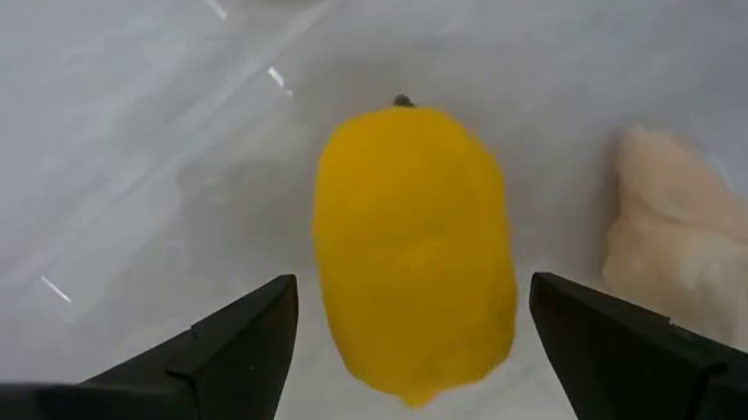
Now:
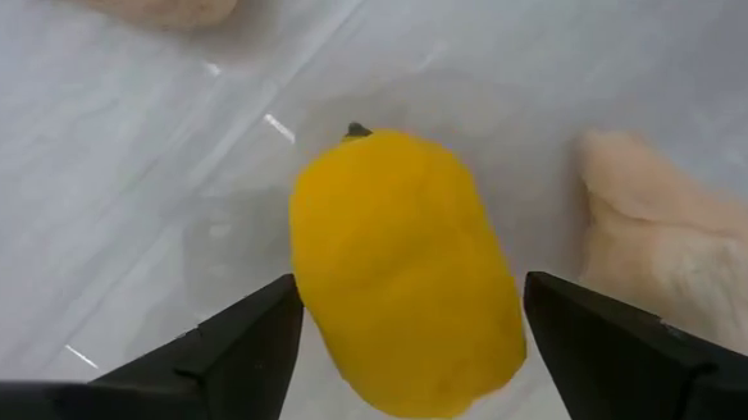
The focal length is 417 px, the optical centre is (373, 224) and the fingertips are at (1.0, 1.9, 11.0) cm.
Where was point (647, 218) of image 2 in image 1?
[679, 218]
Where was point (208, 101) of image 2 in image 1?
[212, 43]
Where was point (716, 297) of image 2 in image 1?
[738, 302]
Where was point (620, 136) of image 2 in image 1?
[662, 137]
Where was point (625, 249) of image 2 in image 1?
[652, 246]
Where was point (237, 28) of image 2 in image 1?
out of view
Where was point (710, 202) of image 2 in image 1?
[743, 212]
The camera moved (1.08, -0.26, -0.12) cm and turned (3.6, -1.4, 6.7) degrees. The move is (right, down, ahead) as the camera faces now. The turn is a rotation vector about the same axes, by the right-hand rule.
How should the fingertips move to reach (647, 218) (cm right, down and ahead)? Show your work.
In image 1: (679, 218)
Lens distortion: small
Corrected for the turn = (679, 218) rotated by (-3.6, 1.4, -6.7) degrees = (693, 207)
Parallax in x = 693 − 647 = 46 px
Pixels from centre = 693 − 373 = 320 px
Depth = (focal length × move right − pixels from centre × move ahead) / parallax = (417 × 1.08 − 320 × (-0.12)) / 46 = (450.36 − (-38.4)) / 46 = 488.76 / 46 = 10.6 cm
Right of the camera = (x − centre x) × depth / focal length = (647 − 373) × 10.6 / 417 = 7.0 cm
Down from the camera = (y − centre y) × depth / focal length = (218 − 224) × 10.6 / 417 = -0.2 cm
Offset = (right, down, depth) − fingertips = (7.0, -0.2, 10.6) − (1.0, 1.9, 11.0) = (6.0, -2.1, -0.4) cm
Between the fingers? no
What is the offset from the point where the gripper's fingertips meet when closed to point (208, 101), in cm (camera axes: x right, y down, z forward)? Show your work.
In image 1: (212, 43)
Lens distortion: small
Corrected for the turn = (212, 43) rotated by (-3.6, 1.4, -6.7) degrees = (209, 93)
Parallax in y = 93 − 101 = -8 px, too small to triangulate
Depth ≈ 11.6 cm
Right of the camera = (x − centre x) × depth / focal length = (208 − 373) × 11.6 / 417 = -4.6 cm
Down from the camera = (y − centre y) × depth / focal length = (101 − 224) × 11.6 / 417 = -3.4 cm
Offset = (right, down, depth) − fingertips = (-4.6, -3.4, 11.6) − (1.0, 1.9, 11.0) = (-5.6, -5.3, 0.6) cm
Between the fingers? no
